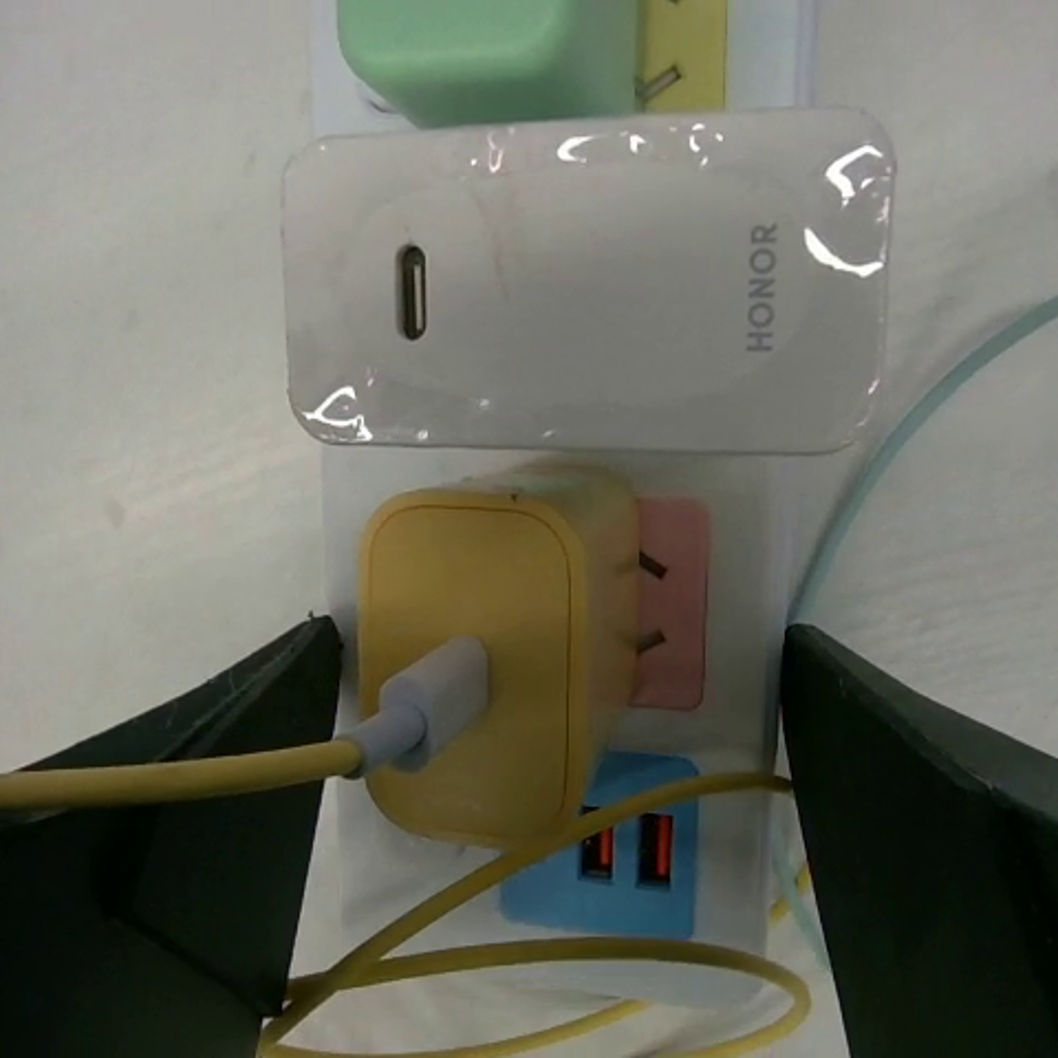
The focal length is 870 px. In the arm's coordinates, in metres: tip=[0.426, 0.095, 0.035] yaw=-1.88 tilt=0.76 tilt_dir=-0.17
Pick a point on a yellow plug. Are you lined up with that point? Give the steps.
Yellow plug: at (494, 664)
Spot straight below the gripper: (560, 647)
Error right in the picture ≈ -0.003 m
Error up in the picture ≈ 0.009 m
Picture right, in the arm's axes = (cos(yaw), sin(yaw)) = (cos(-1.88), sin(-1.88)) = (-0.304, -0.953)
Picture up, in the arm's axes = (-sin(yaw), cos(yaw)) = (0.953, -0.304)
Move = error right · picture right + error up · picture up = -0.003 · (-0.304, -0.953) + 0.009 · (0.953, -0.304) = (0.009, 0.000) m
New position = tip + move = (0.426, 0.095) + (0.009, 0.000) = (0.435, 0.095) m
Distance to move = √(0.009² + 0.000²) = 0.009 m
Lined up (within 0.02 m)? 0.009 < 0.02, so yes
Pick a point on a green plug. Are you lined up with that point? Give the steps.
Green plug: at (452, 56)
Spot straight below the gripper: (560, 647)
Error right in the picture ≈ -0.008 m
Error up in the picture ≈ 0.082 m
Picture right, in the arm's axes = (cos(yaw), sin(yaw)) = (cos(-1.88), sin(-1.88)) = (-0.304, -0.953)
Picture up, in the arm's axes = (-sin(yaw), cos(yaw)) = (0.953, -0.304)
Move = error right · picture right + error up · picture up = -0.008 · (-0.304, -0.953) + 0.082 · (0.953, -0.304) = (0.081, -0.017) m
New position = tip + move = (0.426, 0.095) + (0.081, -0.017) = (0.507, 0.078) m
Distance to move = √(0.081² + (-0.017)²) = 0.083 m
Lined up (within 0.02 m)? 0.083 ≥ 0.02, so no
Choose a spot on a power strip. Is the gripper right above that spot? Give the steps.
Power strip: at (741, 717)
Spot straight below the gripper: (560, 647)
Error right in the picture ≈ 0.030 m
Error up in the picture ≈ -0.008 m
Picture right, in the arm's axes = (cos(yaw), sin(yaw)) = (cos(-1.88), sin(-1.88)) = (-0.304, -0.953)
Picture up, in the arm's axes = (-sin(yaw), cos(yaw)) = (0.953, -0.304)
Move = error right · picture right + error up · picture up = 0.030 · (-0.304, -0.953) + (-0.008) · (0.953, -0.304) = (-0.017, -0.026) m
New position = tip + move = (0.426, 0.095) + (-0.017, -0.026) = (0.409, 0.069) m
Distance to move = √((-0.017)² + (-0.026)²) = 0.031 m
Lined up (within 0.02 m)? 0.031 ≥ 0.02, so no
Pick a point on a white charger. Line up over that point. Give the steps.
White charger: at (585, 287)
Spot straight below the gripper: (560, 647)
Error right in the picture ≈ 0.009 m
Error up in the picture ≈ 0.053 m
Picture right, in the arm's axes = (cos(yaw), sin(yaw)) = (cos(-1.88), sin(-1.88)) = (-0.304, -0.953)
Picture up, in the arm's axes = (-sin(yaw), cos(yaw)) = (0.953, -0.304)
Move = error right · picture right + error up · picture up = 0.009 · (-0.304, -0.953) + 0.053 · (0.953, -0.304) = (0.048, -0.025) m
New position = tip + move = (0.426, 0.095) + (0.048, -0.025) = (0.474, 0.070) m
Distance to move = √(0.048² + (-0.025)²) = 0.054 m
Lined up before moving (within 0.02 m)? 0.054 ≥ 0.02, so no
